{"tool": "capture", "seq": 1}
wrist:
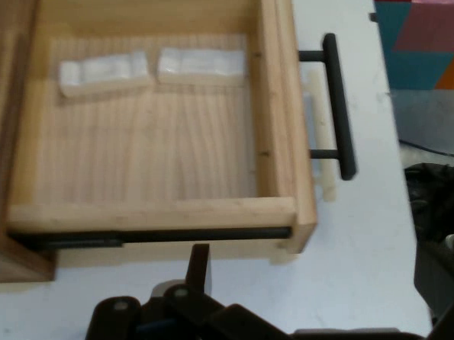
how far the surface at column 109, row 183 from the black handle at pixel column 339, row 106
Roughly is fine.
27 cm.
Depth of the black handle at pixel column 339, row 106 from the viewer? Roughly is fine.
50 cm.
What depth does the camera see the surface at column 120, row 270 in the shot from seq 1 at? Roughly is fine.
50 cm.
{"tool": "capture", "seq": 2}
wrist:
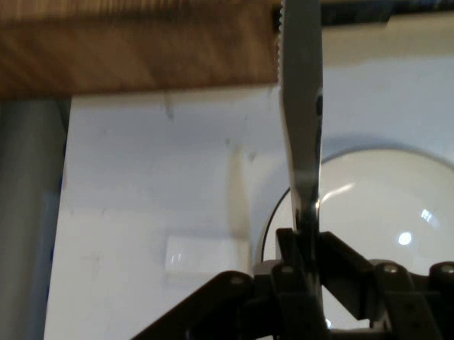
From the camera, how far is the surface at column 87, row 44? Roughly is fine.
34 cm.
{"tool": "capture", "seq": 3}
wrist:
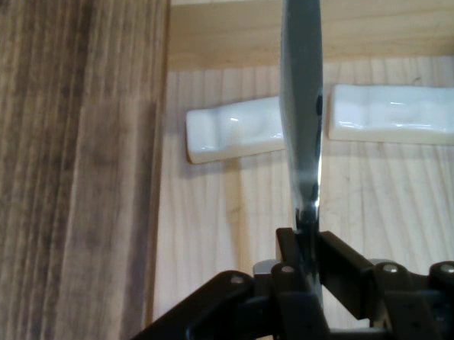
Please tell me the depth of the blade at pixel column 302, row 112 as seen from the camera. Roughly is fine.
17 cm.
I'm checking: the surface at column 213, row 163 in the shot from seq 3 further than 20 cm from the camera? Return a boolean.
True
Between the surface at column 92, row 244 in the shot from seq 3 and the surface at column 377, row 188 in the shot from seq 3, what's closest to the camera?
The surface at column 92, row 244 in the shot from seq 3.
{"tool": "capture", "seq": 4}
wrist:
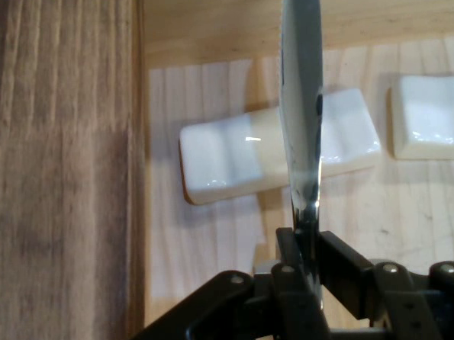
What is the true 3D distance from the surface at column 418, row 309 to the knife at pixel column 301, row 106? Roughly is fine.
8 cm.
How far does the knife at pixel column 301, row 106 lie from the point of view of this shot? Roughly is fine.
17 cm.
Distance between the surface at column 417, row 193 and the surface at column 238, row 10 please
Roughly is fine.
14 cm.
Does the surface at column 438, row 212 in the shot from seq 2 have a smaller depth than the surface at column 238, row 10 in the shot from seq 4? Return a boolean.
False
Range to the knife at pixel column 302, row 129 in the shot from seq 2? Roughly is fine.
17 cm.
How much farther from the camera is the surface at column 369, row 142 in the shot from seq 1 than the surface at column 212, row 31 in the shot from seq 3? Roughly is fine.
18 cm.
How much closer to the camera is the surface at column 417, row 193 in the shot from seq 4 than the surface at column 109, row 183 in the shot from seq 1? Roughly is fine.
27 cm.
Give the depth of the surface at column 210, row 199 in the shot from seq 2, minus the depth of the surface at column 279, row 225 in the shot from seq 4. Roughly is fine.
15 cm.
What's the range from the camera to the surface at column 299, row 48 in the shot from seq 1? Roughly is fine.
61 cm.
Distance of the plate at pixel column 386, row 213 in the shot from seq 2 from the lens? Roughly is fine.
37 cm.
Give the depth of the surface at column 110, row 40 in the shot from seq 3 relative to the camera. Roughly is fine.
31 cm.
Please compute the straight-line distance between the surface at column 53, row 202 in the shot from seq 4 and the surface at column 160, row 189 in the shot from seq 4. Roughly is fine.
12 cm.
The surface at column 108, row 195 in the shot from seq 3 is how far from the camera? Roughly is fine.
27 cm.
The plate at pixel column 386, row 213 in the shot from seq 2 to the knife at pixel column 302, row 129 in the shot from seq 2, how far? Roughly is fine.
23 cm.
